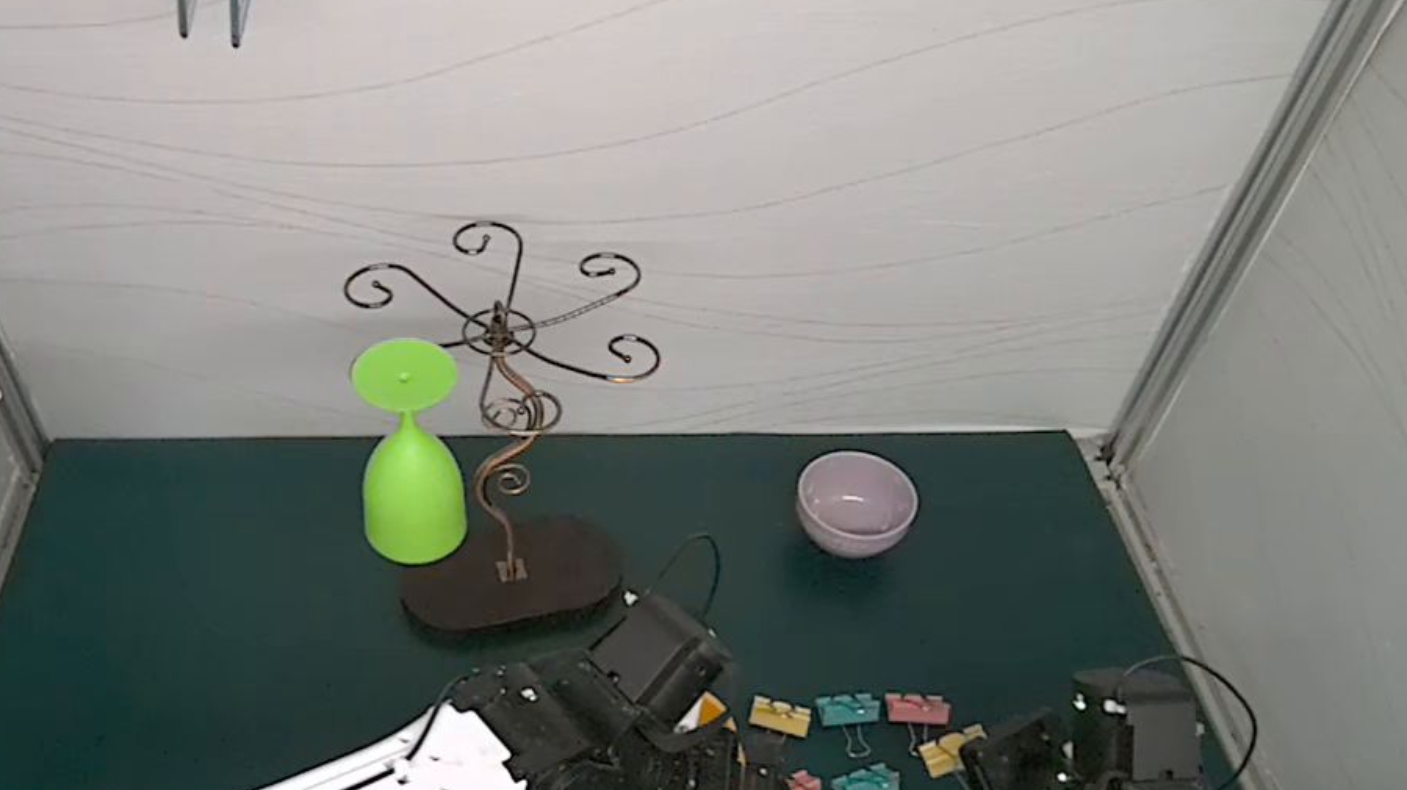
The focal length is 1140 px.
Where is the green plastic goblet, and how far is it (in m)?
(415, 504), 0.885 m
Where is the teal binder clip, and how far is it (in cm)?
(853, 712), 99.9 cm
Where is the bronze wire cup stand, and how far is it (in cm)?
(514, 570), 110.9 cm
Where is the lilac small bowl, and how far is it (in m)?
(853, 504), 1.166 m
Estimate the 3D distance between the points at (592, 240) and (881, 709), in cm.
48.0
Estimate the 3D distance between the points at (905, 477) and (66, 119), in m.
0.83
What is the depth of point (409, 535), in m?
0.92
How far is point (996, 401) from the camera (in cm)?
123.5
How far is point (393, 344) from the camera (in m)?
0.84
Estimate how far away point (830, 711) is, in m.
1.02
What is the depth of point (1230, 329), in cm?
112.4
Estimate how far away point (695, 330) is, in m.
1.16
